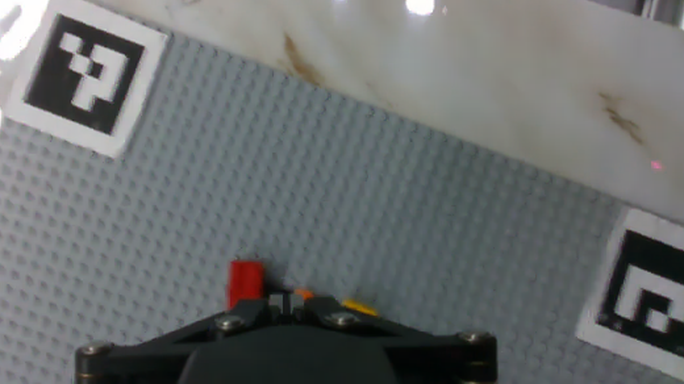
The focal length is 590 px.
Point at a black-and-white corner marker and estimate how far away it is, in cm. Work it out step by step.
Position in the image: (92, 55)
Opposite edges: (61, 137), (110, 12)
Size in the image = √((110 - 61)² + (137 - 12)²) = 134 px
Real size ≈ 7.1 cm
Depth = focal length · real size / size in the image = 590 · 7.1 / 134 = 31.3 cm
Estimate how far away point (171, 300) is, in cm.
30.0
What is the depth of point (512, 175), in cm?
29.9
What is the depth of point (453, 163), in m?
0.301
